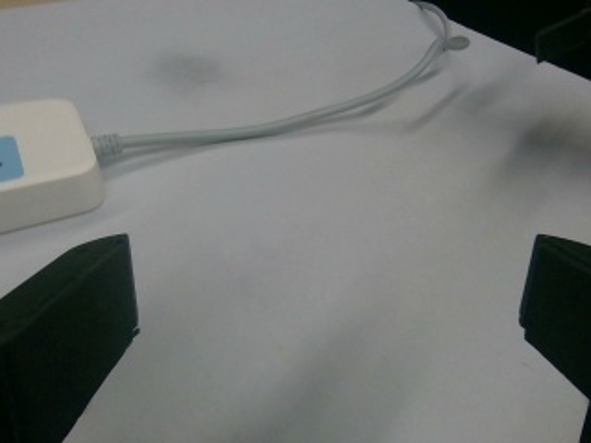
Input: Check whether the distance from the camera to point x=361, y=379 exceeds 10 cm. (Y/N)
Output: Y
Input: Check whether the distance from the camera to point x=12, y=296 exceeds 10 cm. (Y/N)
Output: N
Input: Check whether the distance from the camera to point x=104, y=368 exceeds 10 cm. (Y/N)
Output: N
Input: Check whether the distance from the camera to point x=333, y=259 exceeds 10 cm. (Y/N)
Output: Y
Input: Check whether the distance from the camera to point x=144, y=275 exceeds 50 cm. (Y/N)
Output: N
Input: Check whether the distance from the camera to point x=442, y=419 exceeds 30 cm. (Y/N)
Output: N
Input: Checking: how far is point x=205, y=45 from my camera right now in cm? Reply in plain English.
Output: Relative to the camera, point x=205, y=45 sits at a depth of 36.6 cm.
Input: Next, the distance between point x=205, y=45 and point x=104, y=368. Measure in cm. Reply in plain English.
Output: The distance from point x=205, y=45 to point x=104, y=368 is 35.0 cm.
